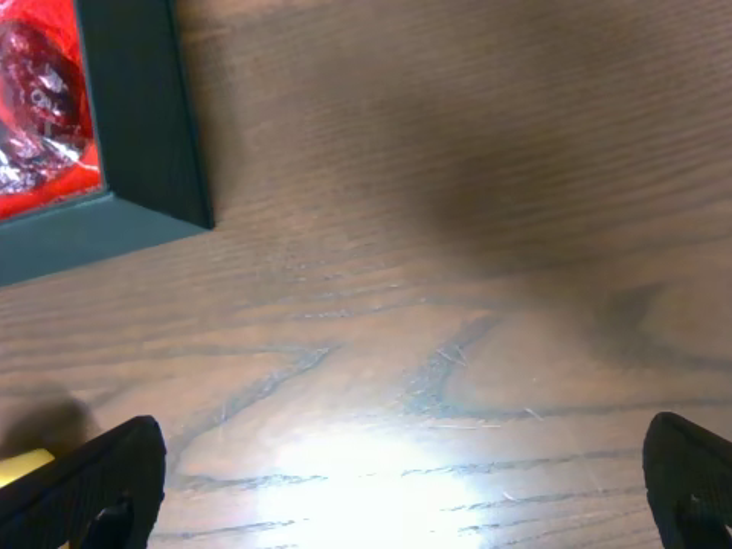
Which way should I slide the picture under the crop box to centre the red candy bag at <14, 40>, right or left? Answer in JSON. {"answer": "right"}
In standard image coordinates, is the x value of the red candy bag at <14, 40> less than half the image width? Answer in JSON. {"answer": "yes"}
